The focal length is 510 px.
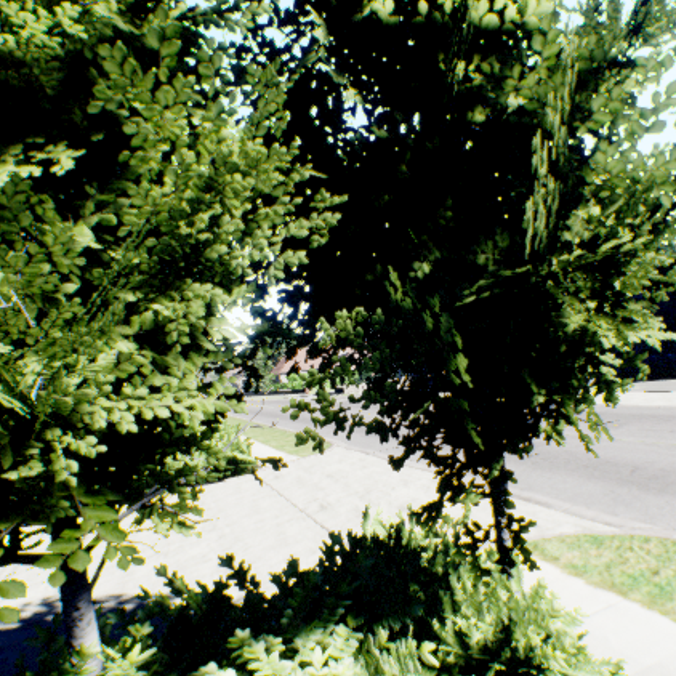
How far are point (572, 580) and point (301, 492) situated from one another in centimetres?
750

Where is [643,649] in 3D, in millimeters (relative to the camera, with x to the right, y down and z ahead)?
(2533, 2592, 3928)

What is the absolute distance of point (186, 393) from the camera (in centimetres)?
240

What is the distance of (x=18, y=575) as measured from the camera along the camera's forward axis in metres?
9.08

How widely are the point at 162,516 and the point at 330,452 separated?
14222mm

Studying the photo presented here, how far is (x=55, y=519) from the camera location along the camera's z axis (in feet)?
7.42

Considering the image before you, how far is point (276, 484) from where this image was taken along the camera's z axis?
43.7 feet

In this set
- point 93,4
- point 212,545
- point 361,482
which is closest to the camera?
point 93,4

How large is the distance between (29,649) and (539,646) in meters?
6.09

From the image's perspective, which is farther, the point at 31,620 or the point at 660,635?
the point at 31,620

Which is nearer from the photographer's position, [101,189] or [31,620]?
[101,189]

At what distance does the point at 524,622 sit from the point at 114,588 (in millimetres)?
6646

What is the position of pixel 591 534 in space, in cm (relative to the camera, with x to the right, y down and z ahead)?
(338, 263, 645)

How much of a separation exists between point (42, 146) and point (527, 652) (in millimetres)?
3999

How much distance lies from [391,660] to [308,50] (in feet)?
12.4

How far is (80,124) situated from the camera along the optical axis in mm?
2502

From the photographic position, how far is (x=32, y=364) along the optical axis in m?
2.10

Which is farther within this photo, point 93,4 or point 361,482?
point 361,482

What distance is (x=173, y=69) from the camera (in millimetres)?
3136

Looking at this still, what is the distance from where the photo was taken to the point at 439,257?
3.40 m

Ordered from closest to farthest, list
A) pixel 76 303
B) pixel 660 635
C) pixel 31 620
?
pixel 76 303 < pixel 660 635 < pixel 31 620

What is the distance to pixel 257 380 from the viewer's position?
3.35m

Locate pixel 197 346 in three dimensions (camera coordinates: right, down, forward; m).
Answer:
(-0.69, 0.06, 2.61)
